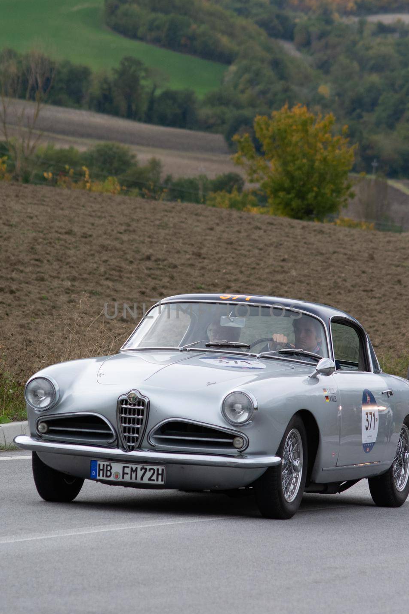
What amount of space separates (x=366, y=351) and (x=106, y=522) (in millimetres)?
4984

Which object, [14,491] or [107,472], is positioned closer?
[107,472]

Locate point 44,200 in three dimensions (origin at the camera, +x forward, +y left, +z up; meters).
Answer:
(79.43, 5.86, 3.90)

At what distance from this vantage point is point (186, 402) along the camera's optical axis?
14.6 metres

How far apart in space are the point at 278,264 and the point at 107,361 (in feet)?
187

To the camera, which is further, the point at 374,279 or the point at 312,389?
the point at 374,279

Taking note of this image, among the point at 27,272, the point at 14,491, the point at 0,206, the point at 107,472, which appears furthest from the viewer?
the point at 0,206

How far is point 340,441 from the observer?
16469 millimetres

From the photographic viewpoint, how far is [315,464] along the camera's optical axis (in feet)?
52.4

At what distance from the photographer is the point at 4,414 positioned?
25.1m

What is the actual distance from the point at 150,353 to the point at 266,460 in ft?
9.12

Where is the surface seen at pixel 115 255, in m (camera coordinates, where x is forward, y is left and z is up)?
(67.75, 2.78, 1.59)

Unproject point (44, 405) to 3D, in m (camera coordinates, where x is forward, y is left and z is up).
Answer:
(15.40, 1.14, -0.70)

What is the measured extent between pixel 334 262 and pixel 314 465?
205 ft

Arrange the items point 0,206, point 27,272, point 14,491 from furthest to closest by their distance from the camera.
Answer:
point 0,206 > point 27,272 > point 14,491

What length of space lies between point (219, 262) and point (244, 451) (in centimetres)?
5673

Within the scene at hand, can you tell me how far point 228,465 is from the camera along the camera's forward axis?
14.3 metres

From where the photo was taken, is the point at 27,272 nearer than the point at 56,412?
No

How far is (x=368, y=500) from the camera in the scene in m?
19.4

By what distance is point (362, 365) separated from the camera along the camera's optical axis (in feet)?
61.6

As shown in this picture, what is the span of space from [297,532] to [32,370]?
14.6 metres

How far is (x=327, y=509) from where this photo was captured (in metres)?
17.6

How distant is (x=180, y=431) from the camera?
578 inches
